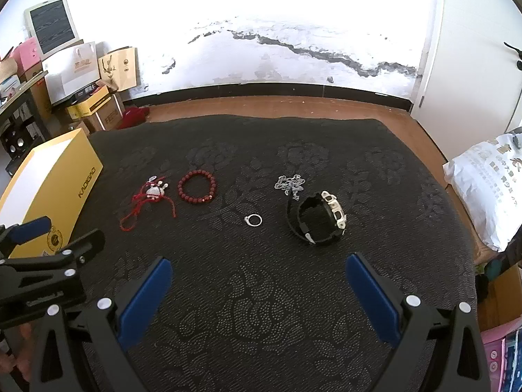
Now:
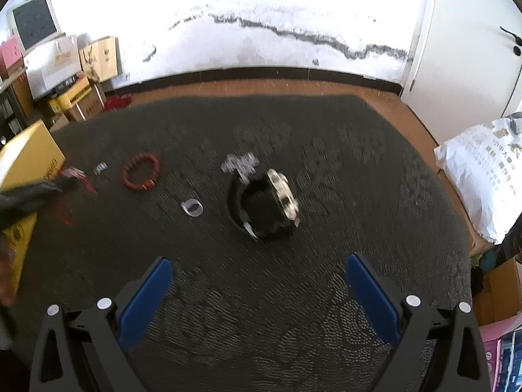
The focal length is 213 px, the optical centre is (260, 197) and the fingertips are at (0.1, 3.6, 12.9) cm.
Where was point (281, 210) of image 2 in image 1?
[333, 222]
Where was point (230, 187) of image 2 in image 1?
[288, 203]
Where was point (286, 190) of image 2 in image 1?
[338, 206]
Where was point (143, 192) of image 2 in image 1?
[201, 205]
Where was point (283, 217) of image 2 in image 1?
[336, 228]
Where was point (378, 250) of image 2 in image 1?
[402, 254]
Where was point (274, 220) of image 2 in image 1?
[329, 230]
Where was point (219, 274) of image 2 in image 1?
[283, 275]
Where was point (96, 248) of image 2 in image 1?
[157, 255]
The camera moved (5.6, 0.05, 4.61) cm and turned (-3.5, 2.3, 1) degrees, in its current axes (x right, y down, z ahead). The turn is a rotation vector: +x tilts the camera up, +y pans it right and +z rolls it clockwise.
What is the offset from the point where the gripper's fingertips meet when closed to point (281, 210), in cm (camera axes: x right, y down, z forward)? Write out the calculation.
In image 1: (333, 222)
Lens distortion: too large to triangulate
Depth ≈ 19.2 cm
Right of the camera = (x - centre x) * depth / focal length = (281 - 260) * 19.2 / 213 = 1.9 cm
Down from the camera = (y - centre y) * depth / focal length = (210 - 197) * 19.2 / 213 = 1.2 cm
From the fingertips = (right, down, depth) - fingertips = (1.9, 1.2, 19.2) - (0.1, 3.6, 12.9) = (1.8, -2.4, 6.3) cm
Would the fingertips close on that exact spot? no
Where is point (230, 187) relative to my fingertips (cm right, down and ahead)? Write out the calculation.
In image 1: (288, 203)
Lens distortion: small
Corrected for the turn = (288, 203) rotated by (3.5, -2.3, -1) degrees = (279, 190)
Shift in x = 279 - 230 = 49 px
Pixels from centre = 279 - 260 = 19 px
Depth = (focal length * move right - pixels from centre * move ahead) / shift = (213 * 5.6 - 19 * 4.61) / 49 = (1192.8 - 87.59) / 49 = 1105.21 / 49 = 22.6 cm
Right of the camera = (x - centre x) * depth / focal length = (230 - 260) * 22.6 / 213 = -3.2 cm
Down from the camera = (y - centre y) * depth / focal length = (187 - 197) * 22.6 / 213 = -1.1 cm
From the fingertips = (right, down, depth) - fingertips = (-3.2, -1.1, 22.6) - (0.1, 3.6, 12.9) = (-3.3, -4.7, 9.7) cm
Would the fingertips close on that exact spot? no
